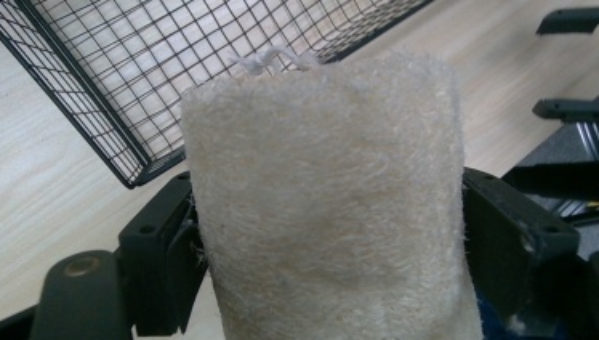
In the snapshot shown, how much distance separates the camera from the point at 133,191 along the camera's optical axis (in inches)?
9.87

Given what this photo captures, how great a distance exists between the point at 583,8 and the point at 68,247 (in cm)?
41.6

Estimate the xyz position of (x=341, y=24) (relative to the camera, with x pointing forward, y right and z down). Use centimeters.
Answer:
(27.8, 3.4, -11.6)

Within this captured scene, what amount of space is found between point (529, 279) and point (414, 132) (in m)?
0.04

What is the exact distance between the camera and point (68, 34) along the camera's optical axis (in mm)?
222

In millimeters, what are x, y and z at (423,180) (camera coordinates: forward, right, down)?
(68, 24, 2)

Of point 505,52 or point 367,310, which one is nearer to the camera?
point 367,310

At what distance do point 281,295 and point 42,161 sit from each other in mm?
233

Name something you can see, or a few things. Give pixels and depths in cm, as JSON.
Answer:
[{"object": "cream loofah sponge", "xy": [330, 215], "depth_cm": 6.6}]

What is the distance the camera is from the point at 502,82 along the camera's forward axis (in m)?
0.34

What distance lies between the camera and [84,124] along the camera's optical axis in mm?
229

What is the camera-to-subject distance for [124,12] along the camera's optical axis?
230 mm

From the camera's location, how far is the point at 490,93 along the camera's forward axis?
337mm

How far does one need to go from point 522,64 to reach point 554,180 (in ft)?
0.89

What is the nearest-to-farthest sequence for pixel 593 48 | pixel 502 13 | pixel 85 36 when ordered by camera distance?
pixel 85 36 → pixel 502 13 → pixel 593 48

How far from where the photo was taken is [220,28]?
9.85 inches

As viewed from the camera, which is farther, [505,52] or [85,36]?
[505,52]

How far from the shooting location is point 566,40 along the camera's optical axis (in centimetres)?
35.2
